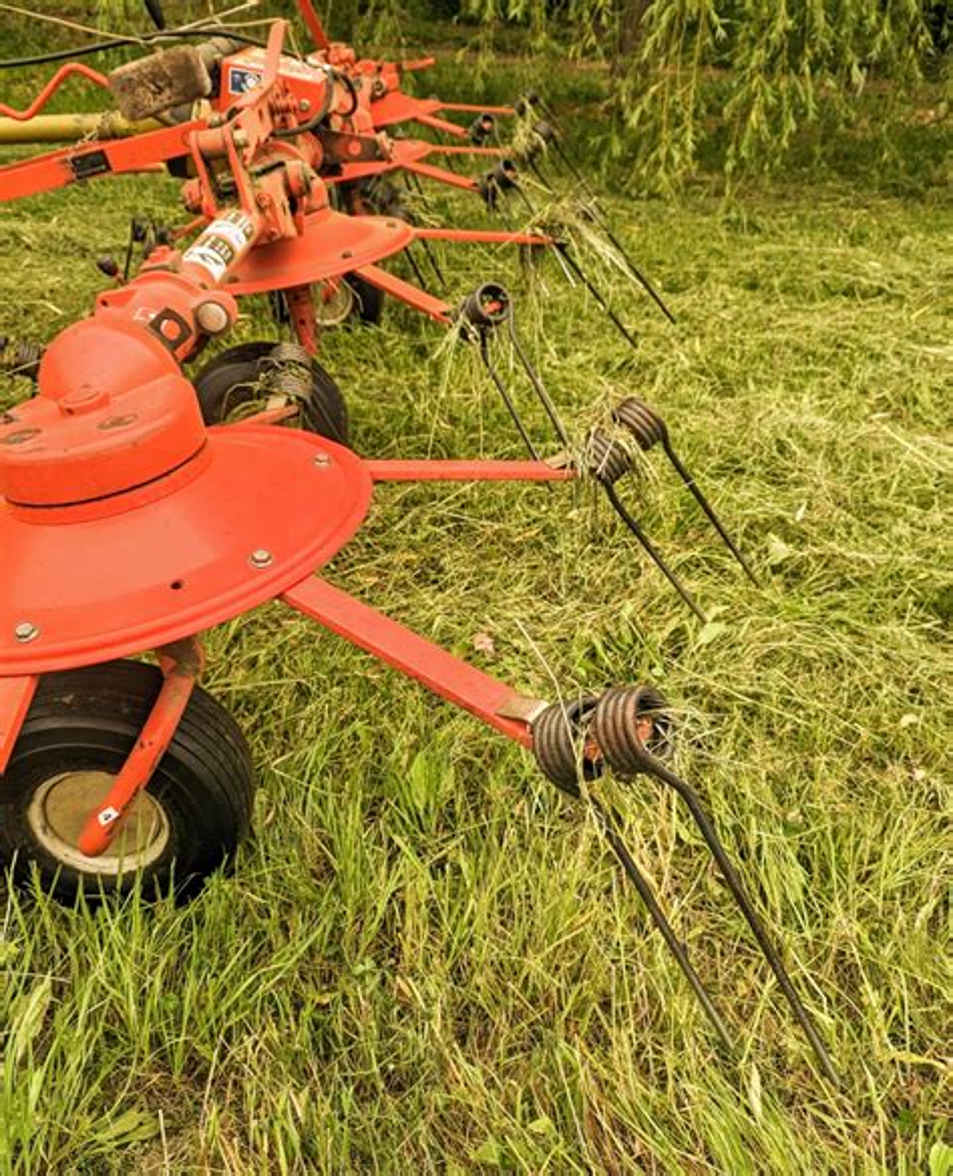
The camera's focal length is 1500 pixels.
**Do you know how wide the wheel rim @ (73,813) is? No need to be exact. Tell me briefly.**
Edge to edge, the wheel rim @ (73,813) spans 0.2 metres.

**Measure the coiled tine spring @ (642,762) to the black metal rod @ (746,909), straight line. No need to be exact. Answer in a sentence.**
Going straight from the coiled tine spring @ (642,762) to the black metal rod @ (746,909) covers 0.2 metres.

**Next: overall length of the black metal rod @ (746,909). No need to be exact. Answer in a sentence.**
The longest visible dimension of the black metal rod @ (746,909) is 0.4 metres.

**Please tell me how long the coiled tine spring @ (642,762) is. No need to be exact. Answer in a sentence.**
Taking its longest dimension, the coiled tine spring @ (642,762) measures about 0.5 metres.

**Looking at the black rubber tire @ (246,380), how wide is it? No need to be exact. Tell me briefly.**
For the black rubber tire @ (246,380), the width is 0.2 metres.

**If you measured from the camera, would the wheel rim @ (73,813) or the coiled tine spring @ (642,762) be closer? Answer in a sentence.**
Between the coiled tine spring @ (642,762) and the wheel rim @ (73,813), the nearer to the camera turns out to be the coiled tine spring.

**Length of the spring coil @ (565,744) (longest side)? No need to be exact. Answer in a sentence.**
The actual length of the spring coil @ (565,744) is close to 0.1 metres.

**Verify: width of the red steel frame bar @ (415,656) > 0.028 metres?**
Yes.

